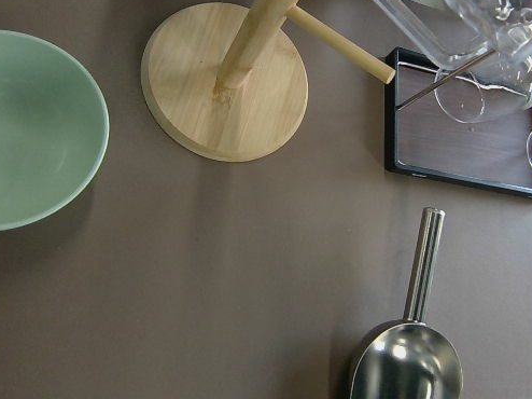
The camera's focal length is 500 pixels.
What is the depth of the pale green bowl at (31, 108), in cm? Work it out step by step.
Actual span ≈ 12.6 cm
Edges: (32, 37), (32, 221)
Span in pixels = 221 − 37 = 184 px
Depth = focal length × actual span ÷ span in pixels = 500 × 12.6 ÷ 184 = 34.2 cm
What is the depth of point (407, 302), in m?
0.406
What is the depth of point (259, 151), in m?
0.430
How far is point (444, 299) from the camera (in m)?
0.464
